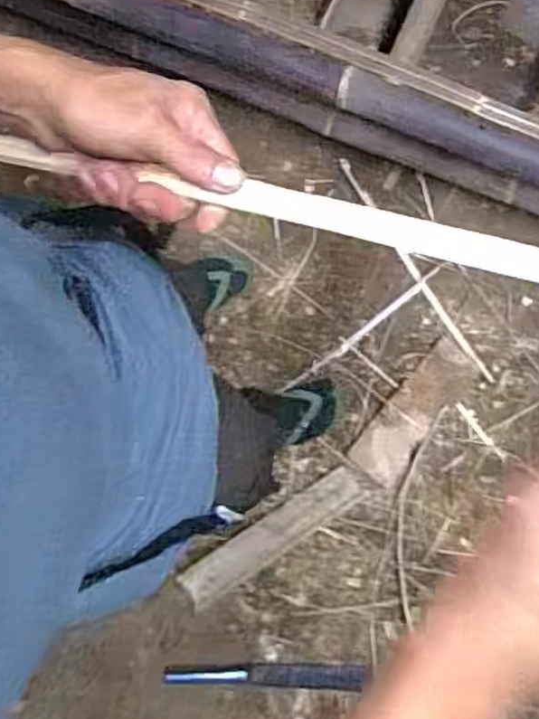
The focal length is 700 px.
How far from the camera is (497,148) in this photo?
1.05 metres

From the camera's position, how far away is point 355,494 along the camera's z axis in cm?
137.3

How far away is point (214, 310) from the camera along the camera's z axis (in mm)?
1422

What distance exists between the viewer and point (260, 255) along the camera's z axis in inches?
56.21

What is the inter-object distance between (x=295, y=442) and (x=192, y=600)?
0.33 meters

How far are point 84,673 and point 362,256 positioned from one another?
906 millimetres

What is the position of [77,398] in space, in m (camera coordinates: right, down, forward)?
(-0.106, 0.017, 0.437)

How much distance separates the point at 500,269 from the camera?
1.213 ft

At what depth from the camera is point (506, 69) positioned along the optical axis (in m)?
1.34

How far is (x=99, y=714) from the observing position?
1.43 m

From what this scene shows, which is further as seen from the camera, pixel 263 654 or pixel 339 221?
pixel 263 654

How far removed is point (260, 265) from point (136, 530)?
0.95m

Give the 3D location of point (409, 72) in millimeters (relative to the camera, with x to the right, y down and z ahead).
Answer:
(219, -452, 1029)

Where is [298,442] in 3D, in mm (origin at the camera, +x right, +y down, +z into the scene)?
(65, 145, 1387)

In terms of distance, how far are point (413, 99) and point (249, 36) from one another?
28.4cm

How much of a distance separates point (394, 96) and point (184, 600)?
38.30 inches

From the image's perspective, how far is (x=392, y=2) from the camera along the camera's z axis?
1.36m

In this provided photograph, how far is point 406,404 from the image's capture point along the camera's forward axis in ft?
4.43

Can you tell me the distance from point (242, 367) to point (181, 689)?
571 millimetres
